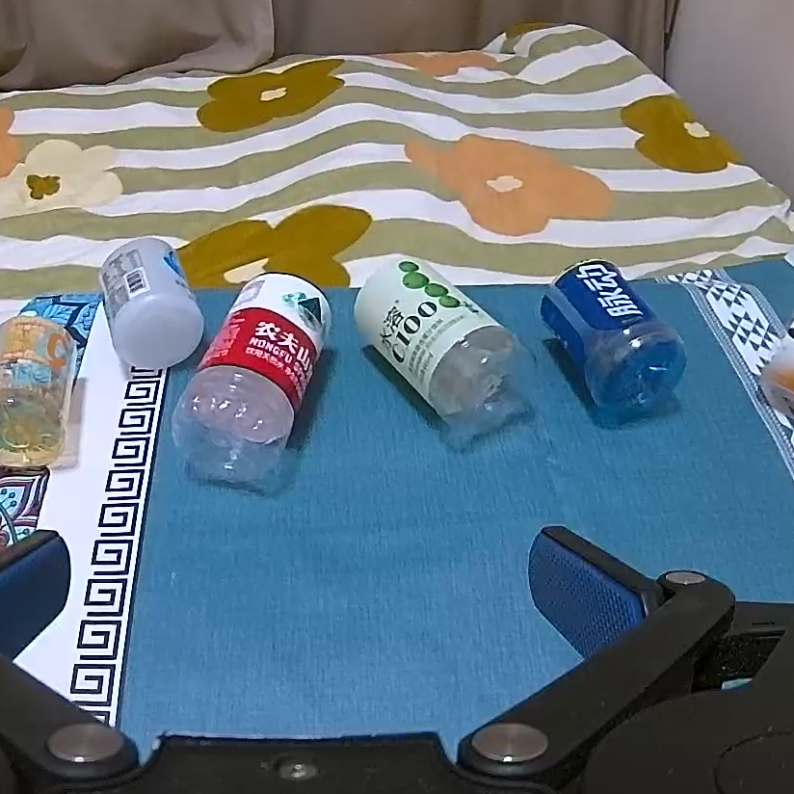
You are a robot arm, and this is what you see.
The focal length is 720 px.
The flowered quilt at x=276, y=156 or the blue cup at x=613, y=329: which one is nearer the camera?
The blue cup is in front.
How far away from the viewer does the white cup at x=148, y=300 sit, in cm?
It's roughly 41.3 cm from the lens.
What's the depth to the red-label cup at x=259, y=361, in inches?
I'd estimate 14.0 in.
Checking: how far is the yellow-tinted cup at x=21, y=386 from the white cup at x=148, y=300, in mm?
Estimated: 91 mm.
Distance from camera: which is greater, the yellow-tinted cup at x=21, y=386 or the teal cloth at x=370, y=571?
That would be the yellow-tinted cup.
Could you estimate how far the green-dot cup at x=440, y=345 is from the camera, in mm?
It's roughly 366 mm from the lens.
